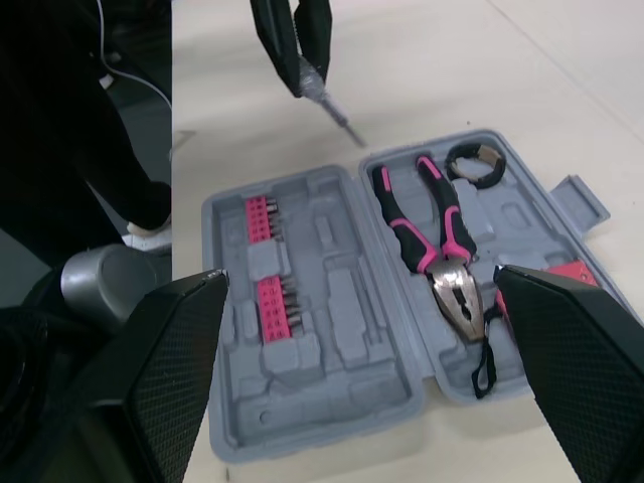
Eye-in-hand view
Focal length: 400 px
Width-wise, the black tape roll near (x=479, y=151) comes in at 1.8 inches.
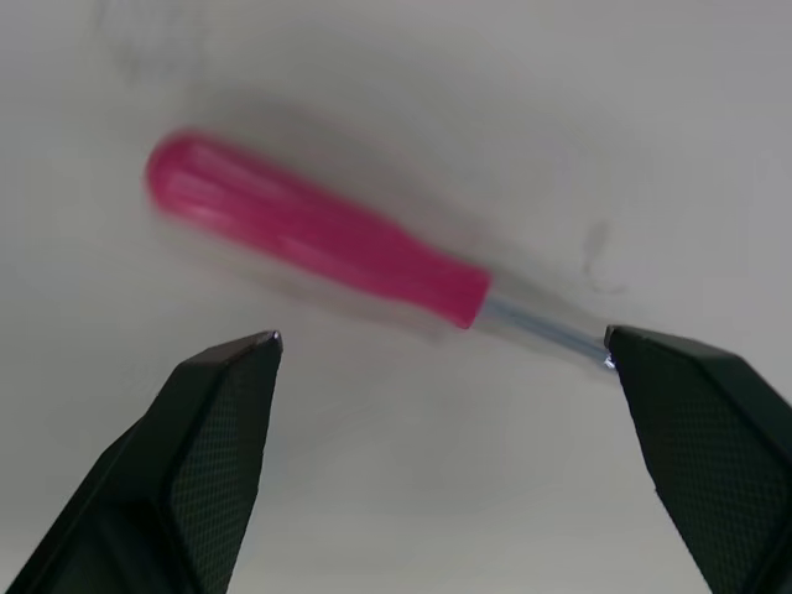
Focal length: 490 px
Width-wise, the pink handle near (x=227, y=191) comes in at 0.8 inches.
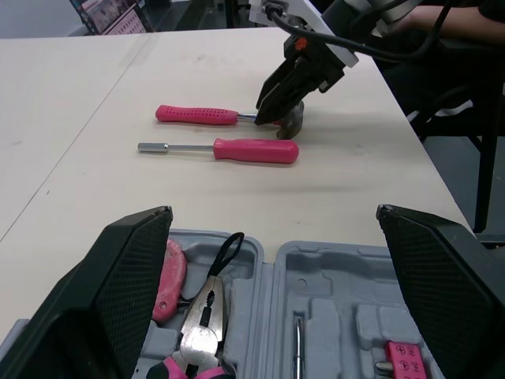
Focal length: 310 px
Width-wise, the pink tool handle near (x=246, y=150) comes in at 0.9 inches.
